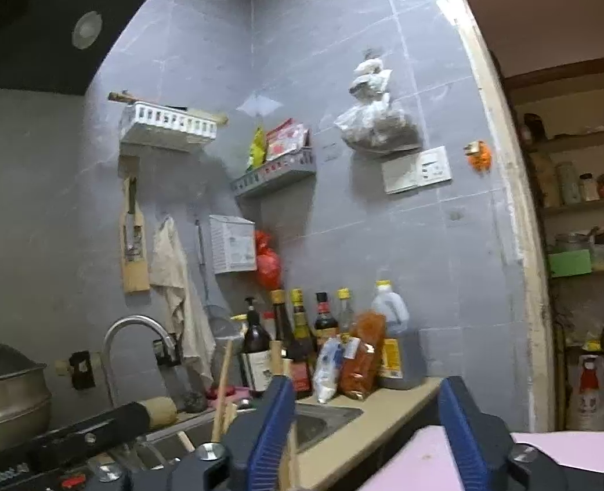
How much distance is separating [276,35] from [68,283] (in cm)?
109.2

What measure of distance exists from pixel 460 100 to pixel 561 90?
1536 millimetres

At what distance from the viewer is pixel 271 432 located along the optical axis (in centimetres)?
9.5

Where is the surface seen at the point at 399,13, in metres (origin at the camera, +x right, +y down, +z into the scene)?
(0.250, -0.700, 0.871)

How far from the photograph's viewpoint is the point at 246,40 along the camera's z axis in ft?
4.18

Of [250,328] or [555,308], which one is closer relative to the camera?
[250,328]

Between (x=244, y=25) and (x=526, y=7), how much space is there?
1.53 metres

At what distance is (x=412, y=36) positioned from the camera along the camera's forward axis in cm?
84.3

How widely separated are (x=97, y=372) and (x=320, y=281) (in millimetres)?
649

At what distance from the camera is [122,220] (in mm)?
816

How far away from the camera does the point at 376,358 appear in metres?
0.76

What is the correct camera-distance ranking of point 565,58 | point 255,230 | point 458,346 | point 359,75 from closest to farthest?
point 458,346 < point 359,75 < point 255,230 < point 565,58

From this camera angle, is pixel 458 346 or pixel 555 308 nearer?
pixel 458 346

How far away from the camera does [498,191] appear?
70.4cm

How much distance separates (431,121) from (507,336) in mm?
547

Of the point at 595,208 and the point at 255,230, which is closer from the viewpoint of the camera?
the point at 255,230

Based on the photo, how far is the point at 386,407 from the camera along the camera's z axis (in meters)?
0.64

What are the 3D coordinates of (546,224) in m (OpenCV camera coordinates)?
(1.337, -0.155, 1.648)

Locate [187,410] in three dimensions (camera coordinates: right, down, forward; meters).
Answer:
(-0.302, 0.397, 0.799)

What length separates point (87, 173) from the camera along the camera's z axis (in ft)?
2.50

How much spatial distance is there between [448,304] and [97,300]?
82.1 cm

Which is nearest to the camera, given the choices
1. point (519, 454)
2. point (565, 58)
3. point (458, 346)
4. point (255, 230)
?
point (519, 454)

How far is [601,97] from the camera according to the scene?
140.3 cm
